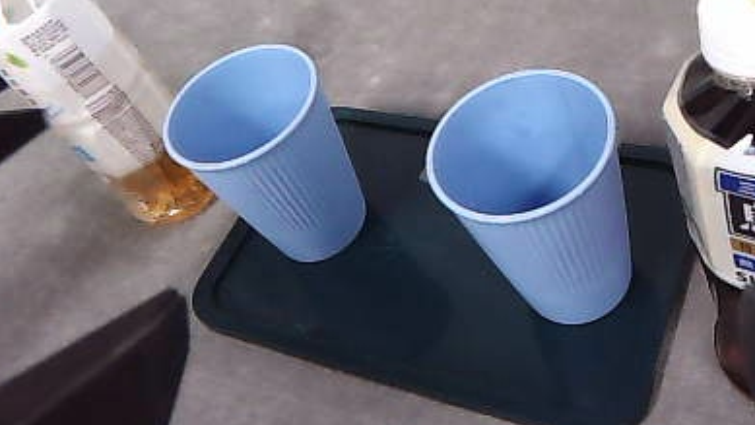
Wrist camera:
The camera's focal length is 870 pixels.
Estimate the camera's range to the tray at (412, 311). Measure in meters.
Close to 0.453 m.
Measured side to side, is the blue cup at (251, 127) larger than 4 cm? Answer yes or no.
yes
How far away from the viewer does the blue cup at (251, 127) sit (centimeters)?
That's 48.1 cm.
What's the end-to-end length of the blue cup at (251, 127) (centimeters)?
Around 11.7 cm, longest side.
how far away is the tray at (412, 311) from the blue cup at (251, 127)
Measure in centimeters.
Estimated: 13.4 cm.
